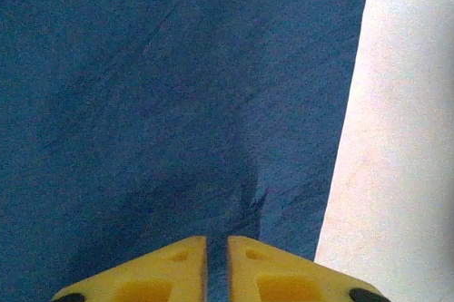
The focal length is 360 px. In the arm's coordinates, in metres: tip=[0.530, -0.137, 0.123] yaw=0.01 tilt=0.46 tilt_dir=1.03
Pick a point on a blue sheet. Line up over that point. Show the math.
Blue sheet: at (134, 88)
Where the gripper would land: (172, 183)
Error right in the picture ~ -0.018 m
Error up in the picture ~ 0.047 m
Picture right, in the arm's axes = (cos(yaw), sin(yaw)) = (cos(0.01), sin(0.01)) = (1.000, 0.010)
Picture up, in the arm's axes = (-sin(yaw), cos(yaw)) = (-0.010, 1.000)
Move = error right * picture right + error up * picture up = -0.018 * (1.000, 0.010) + 0.047 * (-0.010, 1.000) = (-0.018, 0.047) m
Target = tip + move = (0.530, -0.137) + (-0.018, 0.047) = (0.512, -0.090) m
Distance to move = sqrt((-0.018)**2 + 0.047**2) = 0.050 m
Already lined up (within 0.02 m)? 0.050 >= 0.02, so no
